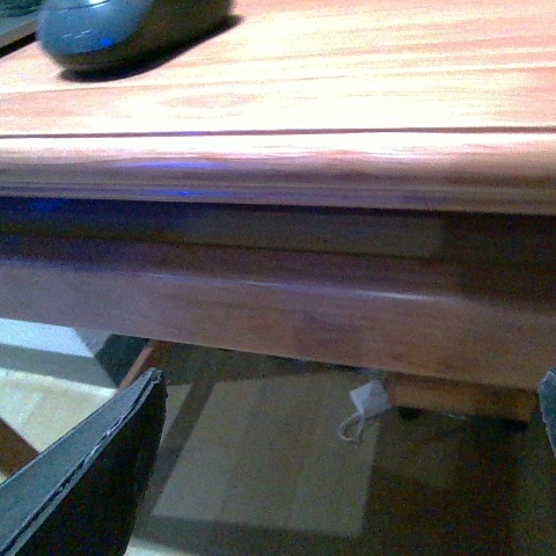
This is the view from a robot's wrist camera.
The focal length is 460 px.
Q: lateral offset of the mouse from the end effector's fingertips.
0.106 meters to the left
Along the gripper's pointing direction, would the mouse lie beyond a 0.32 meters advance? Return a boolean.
false
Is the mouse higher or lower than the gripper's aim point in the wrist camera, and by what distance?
0.064 meters up
